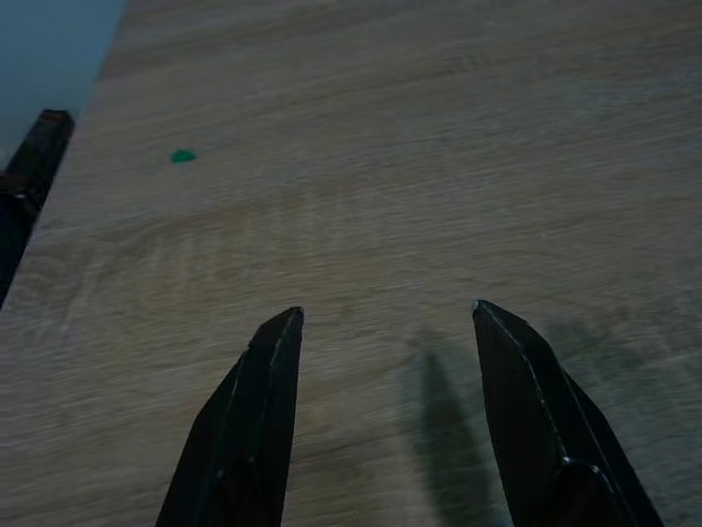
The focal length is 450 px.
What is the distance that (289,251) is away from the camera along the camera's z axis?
0.603 ft

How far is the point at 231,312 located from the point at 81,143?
0.552 feet

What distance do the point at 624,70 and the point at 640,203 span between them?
0.316 ft

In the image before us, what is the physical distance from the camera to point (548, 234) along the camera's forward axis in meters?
0.171

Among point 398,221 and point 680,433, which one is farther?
point 398,221

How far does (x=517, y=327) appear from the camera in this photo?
92 millimetres

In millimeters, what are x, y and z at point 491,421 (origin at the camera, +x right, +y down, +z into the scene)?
(29, 34, 96)

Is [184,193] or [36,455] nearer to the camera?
[36,455]

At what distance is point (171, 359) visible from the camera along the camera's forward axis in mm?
155

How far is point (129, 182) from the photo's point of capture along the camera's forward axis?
0.226m

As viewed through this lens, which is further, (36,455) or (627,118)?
(627,118)

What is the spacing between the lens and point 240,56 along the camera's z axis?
0.299 metres

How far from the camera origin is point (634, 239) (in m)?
0.163

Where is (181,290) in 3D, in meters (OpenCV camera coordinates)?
(-0.069, 0.011, 0.175)

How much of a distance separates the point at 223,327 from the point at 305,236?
0.167ft

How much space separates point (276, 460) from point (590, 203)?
158 mm

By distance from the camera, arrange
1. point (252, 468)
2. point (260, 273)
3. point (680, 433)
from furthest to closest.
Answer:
point (260, 273) → point (680, 433) → point (252, 468)

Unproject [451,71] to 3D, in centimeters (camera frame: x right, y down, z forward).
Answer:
(5.4, -10.7, 25.0)

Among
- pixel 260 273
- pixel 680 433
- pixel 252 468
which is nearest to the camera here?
pixel 252 468

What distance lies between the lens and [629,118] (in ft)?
0.669

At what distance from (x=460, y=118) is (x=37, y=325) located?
0.209 meters

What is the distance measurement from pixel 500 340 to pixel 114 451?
0.122m

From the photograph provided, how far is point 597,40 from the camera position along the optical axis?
0.813 feet
